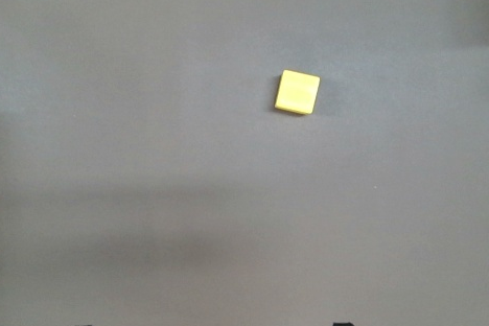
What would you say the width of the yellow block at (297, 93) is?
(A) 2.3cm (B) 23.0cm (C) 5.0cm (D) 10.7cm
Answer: C
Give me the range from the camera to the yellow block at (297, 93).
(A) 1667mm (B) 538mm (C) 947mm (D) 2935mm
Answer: B
